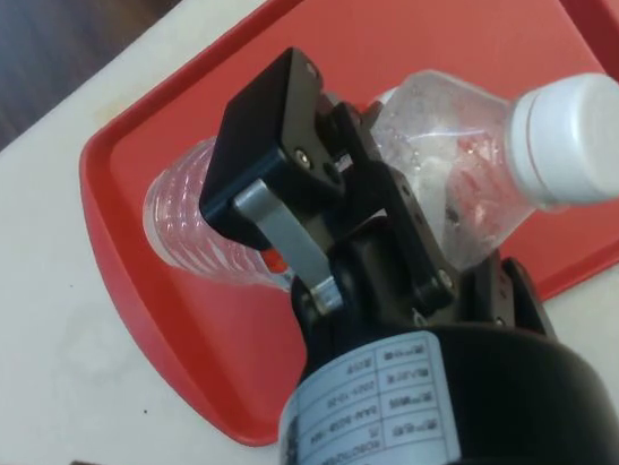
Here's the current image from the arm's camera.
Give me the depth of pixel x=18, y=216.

about 54.9 centimeters

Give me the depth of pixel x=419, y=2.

about 44.8 centimeters

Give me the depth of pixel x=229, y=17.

about 48.8 centimeters

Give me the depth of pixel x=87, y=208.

about 50.3 centimeters

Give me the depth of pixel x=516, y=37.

about 43.3 centimeters

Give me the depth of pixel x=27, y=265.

about 55.0 centimeters

